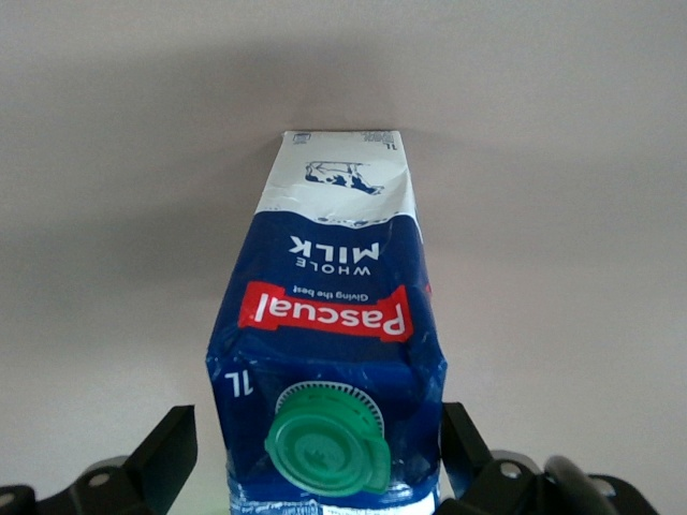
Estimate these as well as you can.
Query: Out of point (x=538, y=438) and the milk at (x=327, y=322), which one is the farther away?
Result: Point (x=538, y=438)
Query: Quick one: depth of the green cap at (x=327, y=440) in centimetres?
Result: ~10.7 cm
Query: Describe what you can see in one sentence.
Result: A blue and white carton of Pascual whole milk with a green cap appears upside down in front of a plain pale surface, with the black fingers of my gripper on either side.
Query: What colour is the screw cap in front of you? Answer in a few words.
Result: Bright green
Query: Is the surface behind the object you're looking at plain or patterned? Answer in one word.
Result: Plain
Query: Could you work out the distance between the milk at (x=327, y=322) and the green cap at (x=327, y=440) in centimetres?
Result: ~3.3 cm
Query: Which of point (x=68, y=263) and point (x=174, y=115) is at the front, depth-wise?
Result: Point (x=174, y=115)
